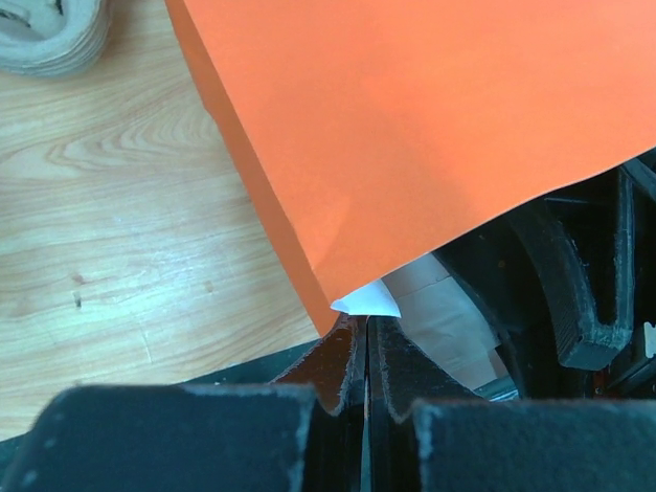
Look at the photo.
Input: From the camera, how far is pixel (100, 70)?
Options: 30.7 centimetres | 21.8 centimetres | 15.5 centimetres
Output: 30.7 centimetres
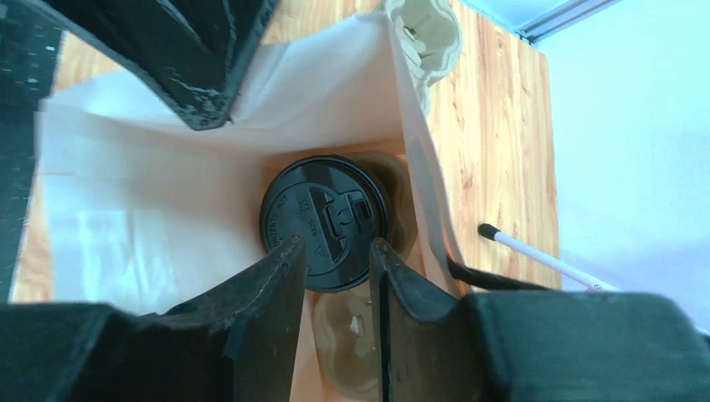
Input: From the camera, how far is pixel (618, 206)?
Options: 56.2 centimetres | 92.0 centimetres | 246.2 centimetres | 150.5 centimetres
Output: 56.2 centimetres
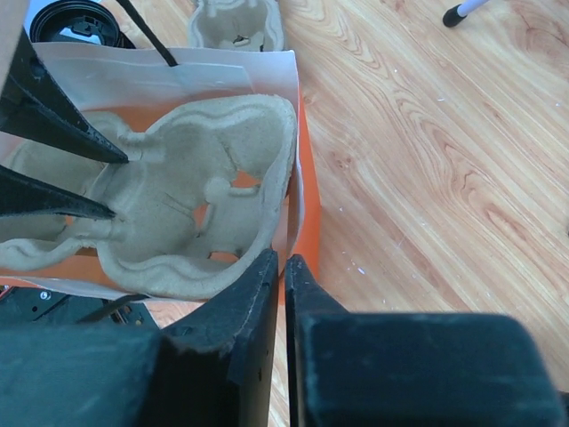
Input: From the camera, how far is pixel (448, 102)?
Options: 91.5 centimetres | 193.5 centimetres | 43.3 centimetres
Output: 43.3 centimetres
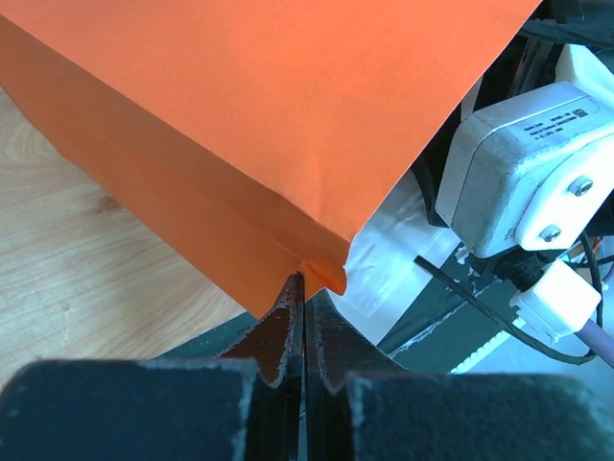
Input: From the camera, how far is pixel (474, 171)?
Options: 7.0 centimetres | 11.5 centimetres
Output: 11.5 centimetres
